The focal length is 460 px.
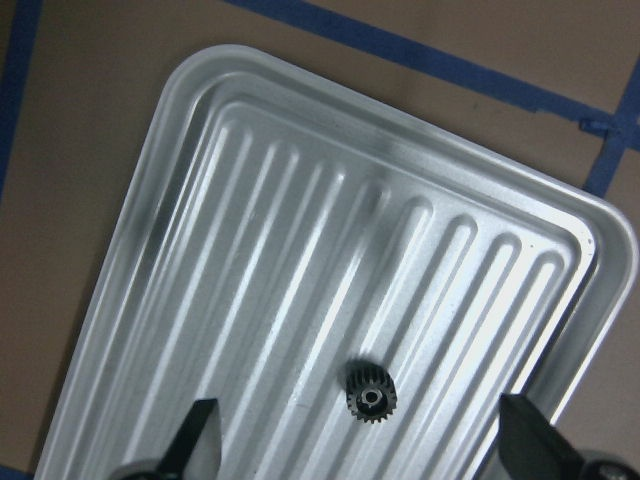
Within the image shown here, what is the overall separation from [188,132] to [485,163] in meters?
0.117

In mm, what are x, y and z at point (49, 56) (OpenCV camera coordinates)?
(-109, -71, 182)

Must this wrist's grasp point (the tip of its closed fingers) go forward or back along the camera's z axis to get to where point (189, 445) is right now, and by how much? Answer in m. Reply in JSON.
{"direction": "back", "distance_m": 0.043}

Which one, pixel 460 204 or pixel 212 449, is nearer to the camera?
pixel 212 449

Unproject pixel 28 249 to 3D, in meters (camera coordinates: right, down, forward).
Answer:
(-0.127, 0.005, 0.197)

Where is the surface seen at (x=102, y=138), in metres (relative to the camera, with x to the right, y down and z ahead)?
(-0.091, -0.040, 0.187)

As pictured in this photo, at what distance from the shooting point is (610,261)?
0.619ft

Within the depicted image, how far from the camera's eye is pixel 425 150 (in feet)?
0.598

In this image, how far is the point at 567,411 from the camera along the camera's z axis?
20.6 centimetres

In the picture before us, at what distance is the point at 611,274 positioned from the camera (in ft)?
0.621

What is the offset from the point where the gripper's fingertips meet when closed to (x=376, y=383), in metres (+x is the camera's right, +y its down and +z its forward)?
(0.010, 0.001, 0.032)

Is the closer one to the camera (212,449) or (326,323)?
(212,449)

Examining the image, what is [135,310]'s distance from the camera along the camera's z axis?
199mm

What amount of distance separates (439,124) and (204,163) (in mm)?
95

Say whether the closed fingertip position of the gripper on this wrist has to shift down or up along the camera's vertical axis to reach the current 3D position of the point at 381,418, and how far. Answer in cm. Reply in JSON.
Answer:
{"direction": "down", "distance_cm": 2.1}

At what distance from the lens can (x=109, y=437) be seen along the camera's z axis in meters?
0.211

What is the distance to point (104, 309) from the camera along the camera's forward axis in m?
0.196

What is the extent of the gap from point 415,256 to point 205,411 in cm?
10.2

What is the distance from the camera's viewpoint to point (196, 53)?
17.1 centimetres

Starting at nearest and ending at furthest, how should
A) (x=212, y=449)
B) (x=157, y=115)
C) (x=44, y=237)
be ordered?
(x=212, y=449), (x=157, y=115), (x=44, y=237)

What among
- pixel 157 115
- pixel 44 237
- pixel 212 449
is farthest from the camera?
pixel 44 237

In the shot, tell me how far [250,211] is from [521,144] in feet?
0.369

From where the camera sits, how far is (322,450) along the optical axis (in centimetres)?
21.1

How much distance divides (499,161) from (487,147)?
0.036 ft

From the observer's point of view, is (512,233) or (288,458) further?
(288,458)

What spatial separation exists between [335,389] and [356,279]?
0.051 metres

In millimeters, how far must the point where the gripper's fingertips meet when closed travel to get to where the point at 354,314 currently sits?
47
